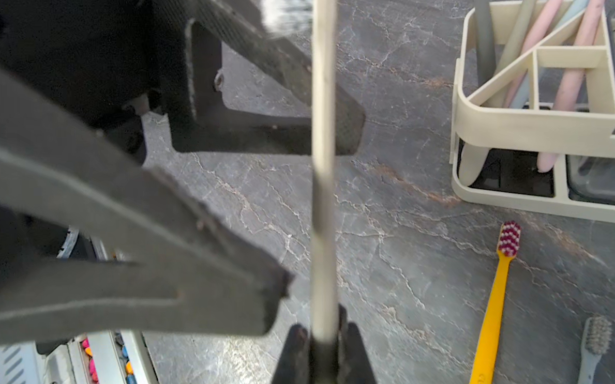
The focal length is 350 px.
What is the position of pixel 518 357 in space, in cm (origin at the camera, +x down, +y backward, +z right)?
(9.7, -23.0, 13.4)

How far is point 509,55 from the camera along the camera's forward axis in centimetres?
19.7

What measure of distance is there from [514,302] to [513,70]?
0.480 ft

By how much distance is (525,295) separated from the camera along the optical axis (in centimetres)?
24.1

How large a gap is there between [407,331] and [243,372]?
126 millimetres

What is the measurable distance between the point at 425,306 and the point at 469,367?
42 mm

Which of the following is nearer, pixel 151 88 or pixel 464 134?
pixel 151 88

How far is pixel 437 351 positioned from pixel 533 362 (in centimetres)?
5.7

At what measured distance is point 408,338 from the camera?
10.01 inches

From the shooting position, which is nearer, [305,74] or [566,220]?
[305,74]

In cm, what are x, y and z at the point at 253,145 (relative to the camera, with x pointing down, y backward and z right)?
(-1.5, -11.6, -1.8)

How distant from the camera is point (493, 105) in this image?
0.191 m

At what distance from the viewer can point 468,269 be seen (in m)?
0.258

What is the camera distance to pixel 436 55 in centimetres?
33.7

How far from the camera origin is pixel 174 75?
11.4cm

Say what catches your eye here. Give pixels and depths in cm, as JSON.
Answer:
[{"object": "cream toothbrush holder", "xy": [533, 127], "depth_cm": 17.6}, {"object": "yellow toothbrush", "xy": [484, 358], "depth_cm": 23.0}]

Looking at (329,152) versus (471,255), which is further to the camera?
(471,255)

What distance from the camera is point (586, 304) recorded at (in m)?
0.229
